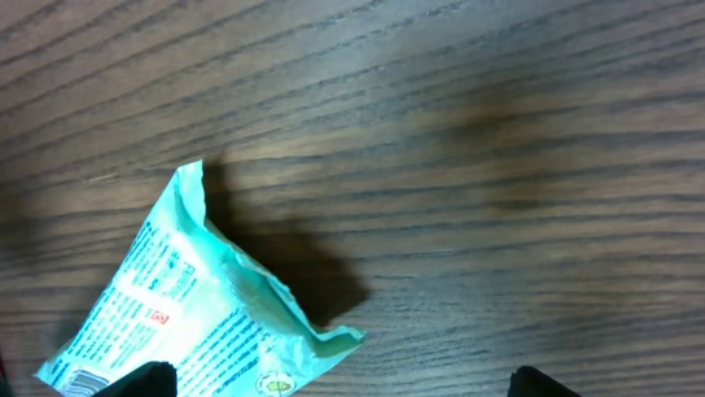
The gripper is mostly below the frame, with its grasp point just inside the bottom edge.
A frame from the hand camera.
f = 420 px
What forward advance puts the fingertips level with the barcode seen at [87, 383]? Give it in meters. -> Approx. 0.048 meters.
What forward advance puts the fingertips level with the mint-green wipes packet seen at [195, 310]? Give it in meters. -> Approx. 0.039 meters.
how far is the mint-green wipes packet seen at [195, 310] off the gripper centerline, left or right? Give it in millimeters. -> I'd say 48 millimeters to the left.
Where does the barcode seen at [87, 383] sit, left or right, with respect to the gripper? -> The barcode seen at [87, 383]? left.
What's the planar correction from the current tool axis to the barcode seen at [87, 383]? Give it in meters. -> It's 0.098 meters to the left and 0.047 meters down in the gripper's frame.
